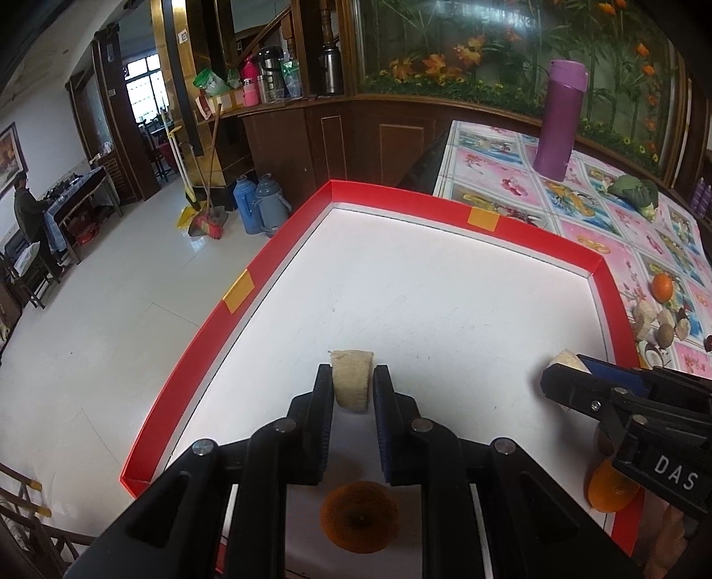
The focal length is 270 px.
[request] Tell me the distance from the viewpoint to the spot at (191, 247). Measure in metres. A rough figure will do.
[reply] Roughly 1.62 metres
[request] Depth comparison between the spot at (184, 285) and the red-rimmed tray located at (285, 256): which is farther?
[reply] The spot at (184, 285)
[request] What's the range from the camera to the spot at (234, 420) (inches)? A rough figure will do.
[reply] Roughly 5 inches
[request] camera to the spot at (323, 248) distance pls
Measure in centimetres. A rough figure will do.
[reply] Roughly 20 centimetres
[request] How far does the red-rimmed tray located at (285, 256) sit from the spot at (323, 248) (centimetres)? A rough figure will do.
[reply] Roughly 3 centimetres
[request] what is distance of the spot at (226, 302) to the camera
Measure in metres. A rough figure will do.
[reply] Roughly 0.14 metres
